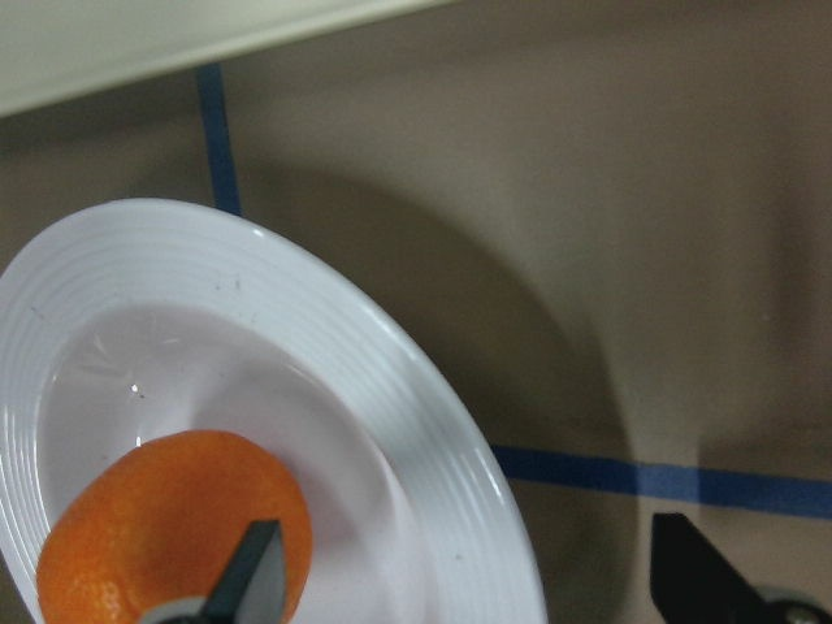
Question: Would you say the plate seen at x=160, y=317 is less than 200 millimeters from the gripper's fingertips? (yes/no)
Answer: Yes

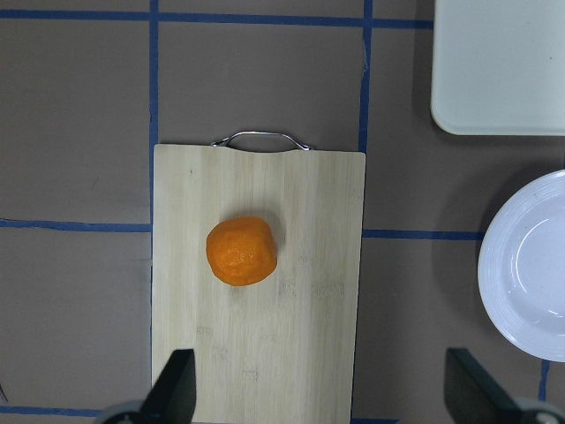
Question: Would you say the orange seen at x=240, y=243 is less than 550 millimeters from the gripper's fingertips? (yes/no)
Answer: Yes

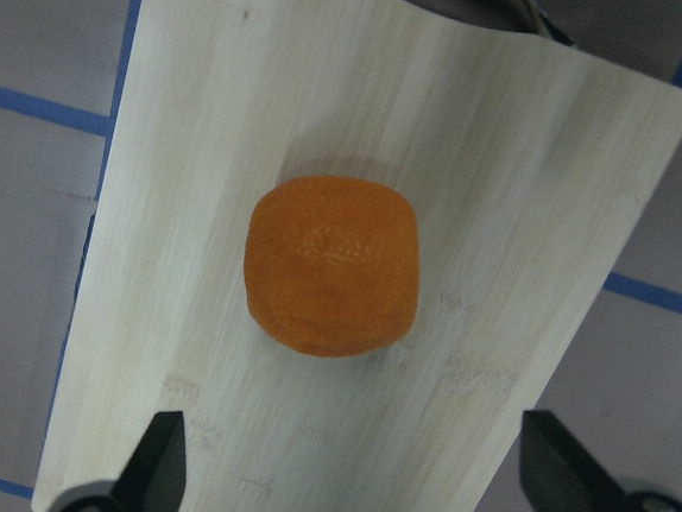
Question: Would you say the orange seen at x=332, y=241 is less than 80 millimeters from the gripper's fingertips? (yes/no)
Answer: Yes

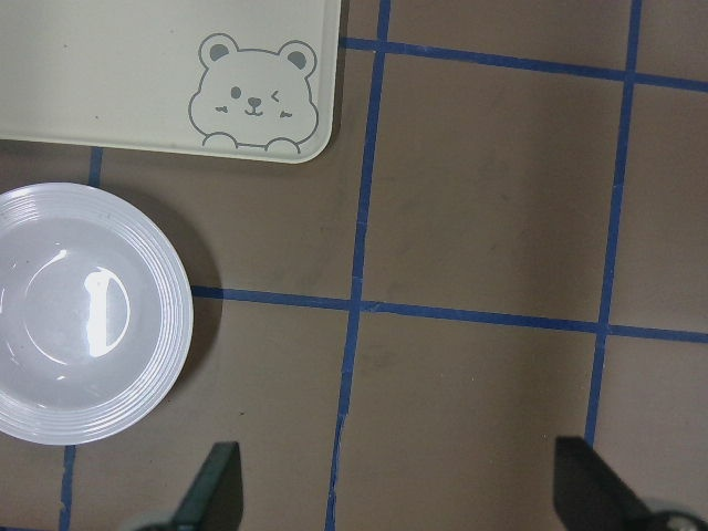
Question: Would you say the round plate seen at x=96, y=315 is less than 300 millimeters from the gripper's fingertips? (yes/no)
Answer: No

